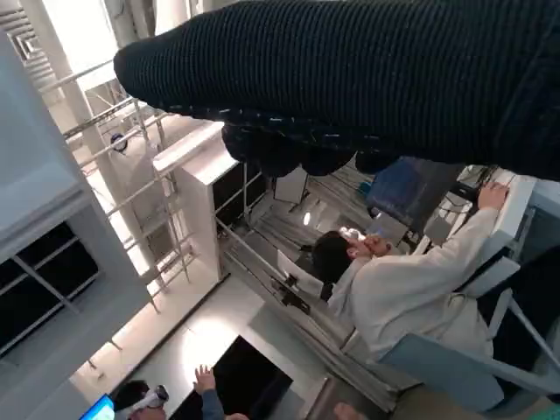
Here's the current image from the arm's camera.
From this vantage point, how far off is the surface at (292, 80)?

Approximately 6.7 cm.

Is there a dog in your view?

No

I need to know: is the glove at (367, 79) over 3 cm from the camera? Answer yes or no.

Yes.

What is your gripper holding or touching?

Nothing that can be seen

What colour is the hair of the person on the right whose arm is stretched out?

Black

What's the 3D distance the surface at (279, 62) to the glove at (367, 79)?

Approximately 1.7 cm.

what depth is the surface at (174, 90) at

Approximately 8.0 cm.

